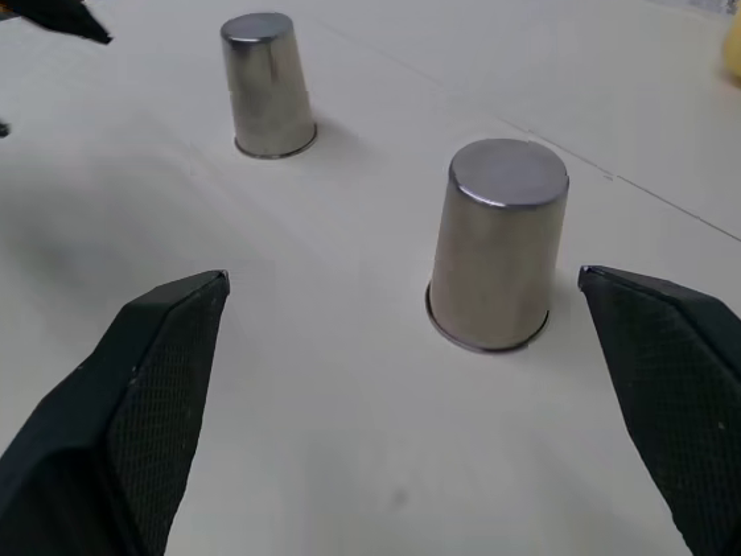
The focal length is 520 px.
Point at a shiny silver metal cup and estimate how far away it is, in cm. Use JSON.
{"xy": [507, 185], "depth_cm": 19.2}
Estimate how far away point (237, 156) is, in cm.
35.0
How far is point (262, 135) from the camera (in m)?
0.335
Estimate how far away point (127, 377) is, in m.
0.063
